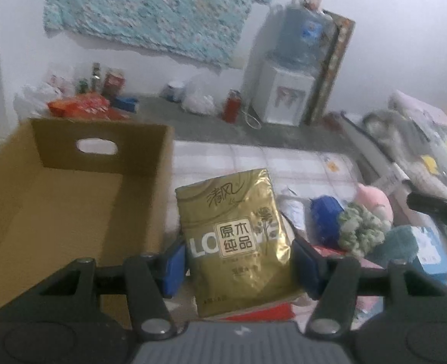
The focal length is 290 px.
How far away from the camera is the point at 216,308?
119 millimetres

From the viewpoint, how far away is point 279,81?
1.631 meters

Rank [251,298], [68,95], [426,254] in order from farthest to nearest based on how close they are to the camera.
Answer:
[68,95], [426,254], [251,298]

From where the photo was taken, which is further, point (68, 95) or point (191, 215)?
point (68, 95)

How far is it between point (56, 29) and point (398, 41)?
2380 millimetres

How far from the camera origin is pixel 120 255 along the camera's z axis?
15.79 inches

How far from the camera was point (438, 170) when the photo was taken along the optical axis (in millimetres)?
500

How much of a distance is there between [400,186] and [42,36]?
1.900m

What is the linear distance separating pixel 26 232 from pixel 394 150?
771 millimetres

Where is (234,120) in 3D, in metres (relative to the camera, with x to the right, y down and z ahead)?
(0.066, -0.374, 1.722)

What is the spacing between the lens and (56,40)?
1.425 meters

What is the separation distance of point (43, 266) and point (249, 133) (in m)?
1.436

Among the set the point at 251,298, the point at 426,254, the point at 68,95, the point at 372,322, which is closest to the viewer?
the point at 372,322

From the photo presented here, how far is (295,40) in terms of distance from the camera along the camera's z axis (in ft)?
4.924

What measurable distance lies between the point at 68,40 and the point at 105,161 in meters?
1.459

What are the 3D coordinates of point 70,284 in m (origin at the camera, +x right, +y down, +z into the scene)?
(-0.051, 0.034, 0.082)

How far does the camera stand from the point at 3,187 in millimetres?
388

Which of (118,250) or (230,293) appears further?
(118,250)

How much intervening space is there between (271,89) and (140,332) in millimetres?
1747

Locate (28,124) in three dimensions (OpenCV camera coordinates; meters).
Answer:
(-0.377, -0.106, 0.454)

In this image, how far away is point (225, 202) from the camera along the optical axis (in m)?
0.137

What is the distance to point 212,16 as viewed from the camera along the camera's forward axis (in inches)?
60.63

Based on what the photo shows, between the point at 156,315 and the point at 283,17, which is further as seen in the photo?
the point at 283,17
